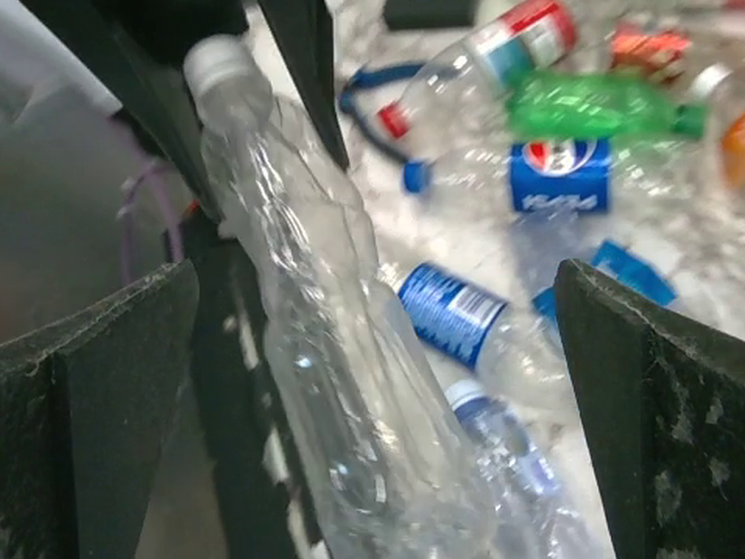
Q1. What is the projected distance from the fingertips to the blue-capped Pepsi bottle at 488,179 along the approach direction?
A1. 244 mm more.

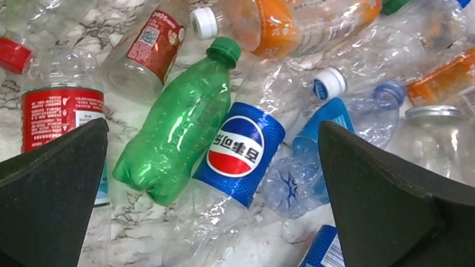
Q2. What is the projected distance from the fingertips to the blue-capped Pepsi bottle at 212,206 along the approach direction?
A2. 24 mm more.

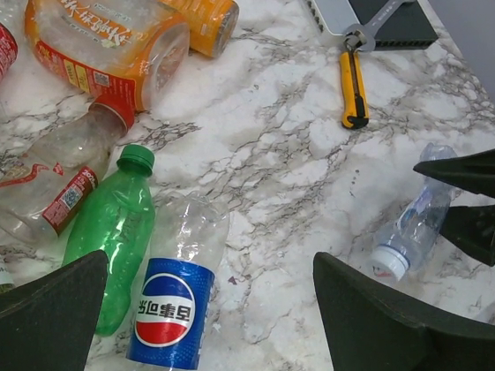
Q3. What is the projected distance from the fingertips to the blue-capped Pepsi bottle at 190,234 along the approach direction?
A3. 90 mm more.

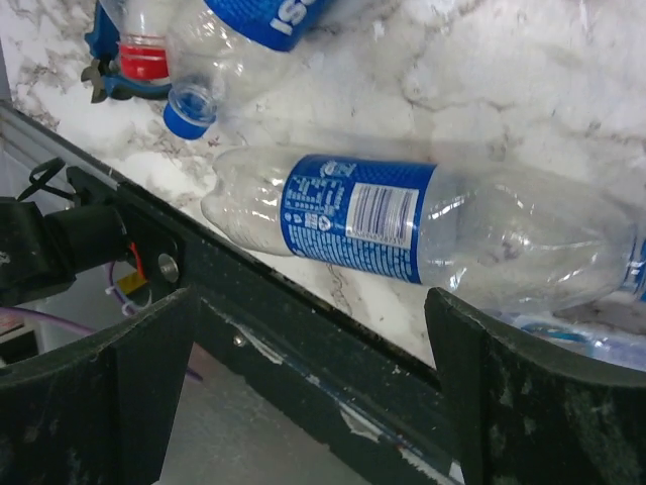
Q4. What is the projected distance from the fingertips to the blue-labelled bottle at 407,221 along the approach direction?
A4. 33 mm more.

